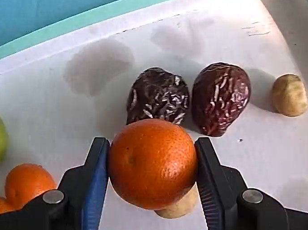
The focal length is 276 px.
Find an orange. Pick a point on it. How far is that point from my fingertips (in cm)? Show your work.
Where the fingertips would meet: at (151, 150), depth ~ 12.9 cm
Orange: at (153, 163), depth ~ 9.7 cm
Ahead = object depth - fingertip depth = 9.7 - 12.9 = -3.2 cm
Right of the fingertips ~ 0.0 cm
Down from the fingertips ~ -0.4 cm
Straight-line distance = sqrt(ahead**2 + right**2 + down**2) = sqrt((-3.2)**2 + 0.0**2 + (-0.4)**2) = 3.2 cm
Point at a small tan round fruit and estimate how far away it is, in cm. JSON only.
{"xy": [288, 95], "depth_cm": 14.6}
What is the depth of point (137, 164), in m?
0.098
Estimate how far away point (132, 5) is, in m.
0.211
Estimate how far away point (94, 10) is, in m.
0.212
